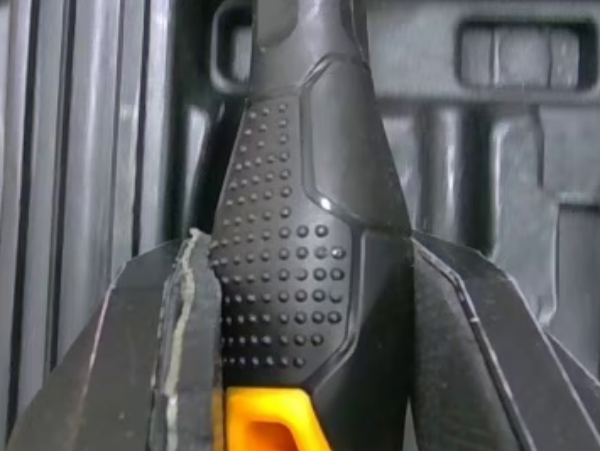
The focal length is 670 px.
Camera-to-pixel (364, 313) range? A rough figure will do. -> 8 cm
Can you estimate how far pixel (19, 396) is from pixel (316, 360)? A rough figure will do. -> 5 cm
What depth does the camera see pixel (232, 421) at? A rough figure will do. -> 8 cm
